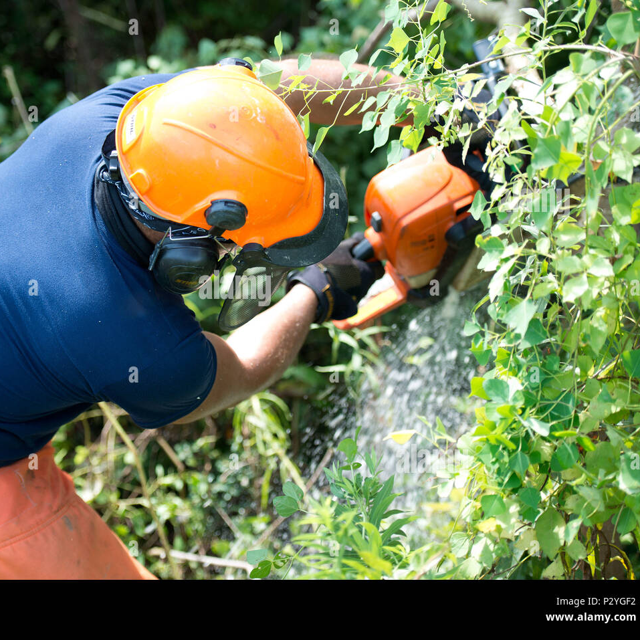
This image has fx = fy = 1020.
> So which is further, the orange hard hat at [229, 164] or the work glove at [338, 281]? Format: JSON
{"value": "work glove"}
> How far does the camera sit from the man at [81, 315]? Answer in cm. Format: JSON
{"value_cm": 117.0}
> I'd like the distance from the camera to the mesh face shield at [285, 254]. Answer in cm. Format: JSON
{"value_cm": 118.4}
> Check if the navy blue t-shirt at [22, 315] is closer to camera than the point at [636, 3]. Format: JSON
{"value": false}
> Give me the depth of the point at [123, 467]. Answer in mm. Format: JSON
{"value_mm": 1964}
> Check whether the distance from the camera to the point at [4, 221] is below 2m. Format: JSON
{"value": true}
